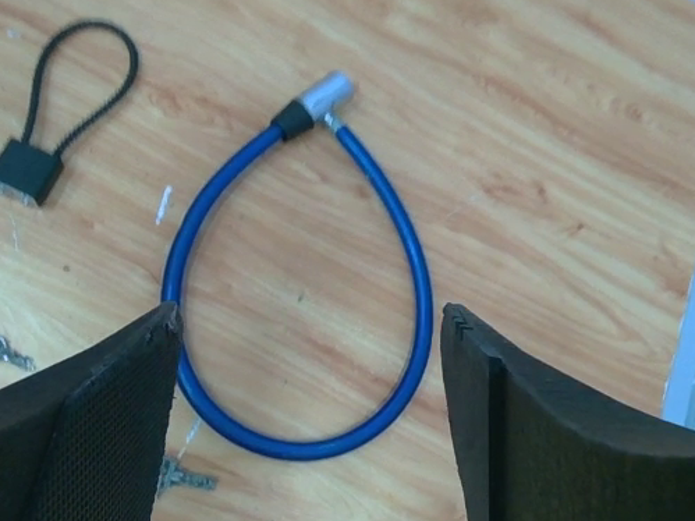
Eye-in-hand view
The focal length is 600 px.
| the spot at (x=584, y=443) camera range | 66 mm |
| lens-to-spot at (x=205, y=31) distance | 425 mm |
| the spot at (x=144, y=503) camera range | 119 mm |
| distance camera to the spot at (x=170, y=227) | 384 mm |
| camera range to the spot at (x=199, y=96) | 412 mm |
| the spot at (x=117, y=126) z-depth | 392 mm |
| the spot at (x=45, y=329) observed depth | 352 mm |
